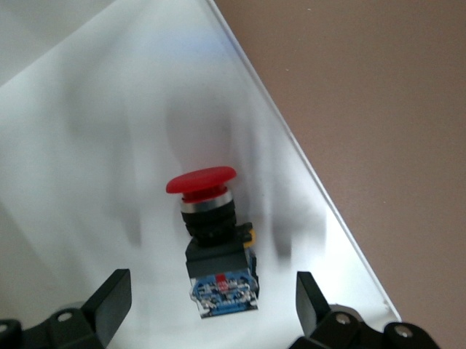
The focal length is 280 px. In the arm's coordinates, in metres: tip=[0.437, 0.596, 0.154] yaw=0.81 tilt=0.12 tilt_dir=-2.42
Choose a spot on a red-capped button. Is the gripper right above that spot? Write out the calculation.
Red-capped button: pixel (211, 235)
Spot straight below the gripper: (216, 278)
Offset right in the picture ~ 0.000 m
Offset up in the picture ~ 0.029 m
Picture right, in the arm's axes = (cos(yaw), sin(yaw)) = (cos(0.81), sin(0.81)) = (0.689, 0.724)
Picture up, in the arm's axes = (-sin(yaw), cos(yaw)) = (-0.724, 0.689)
Move = offset right * picture right + offset up * picture up = 0.000 * (0.689, 0.724) + 0.029 * (-0.724, 0.689) = (-0.021, 0.020) m
Goal = tip + move = (0.437, 0.596) + (-0.021, 0.020) = (0.416, 0.616) m
Length of the move = sqrt((-0.021)**2 + 0.020**2) = 0.029 m
Lined up (within 0.02 m)? 0.029 >= 0.02, so no
